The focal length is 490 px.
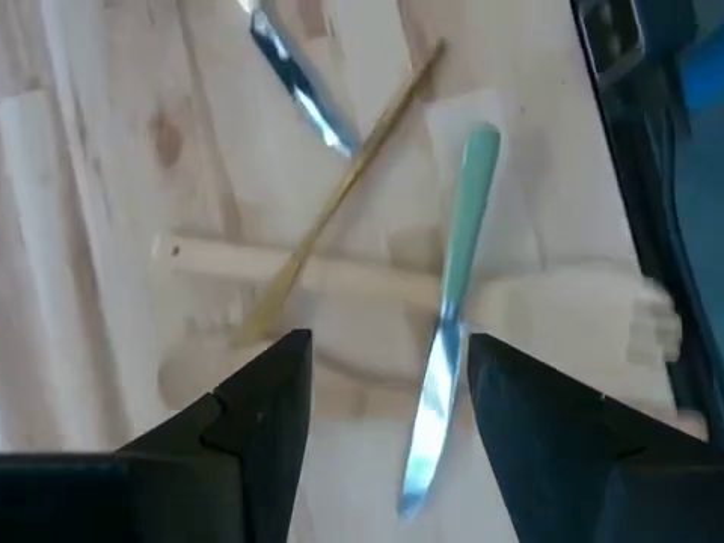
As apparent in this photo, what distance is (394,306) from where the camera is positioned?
0.942ft

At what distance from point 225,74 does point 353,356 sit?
190 mm

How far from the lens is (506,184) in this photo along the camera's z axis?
0.936ft

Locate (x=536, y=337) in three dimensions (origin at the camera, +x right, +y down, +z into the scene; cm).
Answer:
(9.8, 3.7, 27.9)

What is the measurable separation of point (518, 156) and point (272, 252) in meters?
0.15

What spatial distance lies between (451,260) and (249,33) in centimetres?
18.5

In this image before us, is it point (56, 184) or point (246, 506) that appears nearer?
point (246, 506)

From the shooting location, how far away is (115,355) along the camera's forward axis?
301 millimetres

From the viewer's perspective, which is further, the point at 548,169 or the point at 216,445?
the point at 548,169

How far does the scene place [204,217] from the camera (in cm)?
29.8

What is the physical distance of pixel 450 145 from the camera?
0.29 meters

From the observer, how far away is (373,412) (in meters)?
0.28

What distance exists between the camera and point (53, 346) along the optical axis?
0.998 ft

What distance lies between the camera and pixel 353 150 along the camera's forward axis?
0.29 m

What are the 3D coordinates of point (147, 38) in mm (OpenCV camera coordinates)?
(-136, -147, 303)

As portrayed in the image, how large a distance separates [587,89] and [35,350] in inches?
14.74

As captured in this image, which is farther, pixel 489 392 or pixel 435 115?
pixel 435 115

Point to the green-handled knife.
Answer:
(445, 308)
